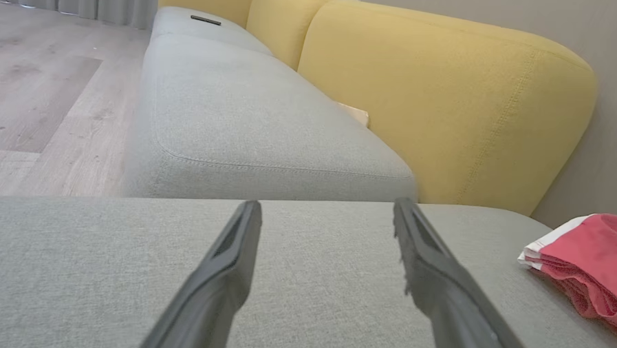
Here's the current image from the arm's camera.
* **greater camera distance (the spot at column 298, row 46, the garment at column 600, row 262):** The spot at column 298, row 46.
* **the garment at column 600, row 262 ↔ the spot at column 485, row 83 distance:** 17.7 inches.
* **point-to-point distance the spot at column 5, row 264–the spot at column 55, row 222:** 2.3 inches.
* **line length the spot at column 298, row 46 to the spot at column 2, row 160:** 47.0 inches.
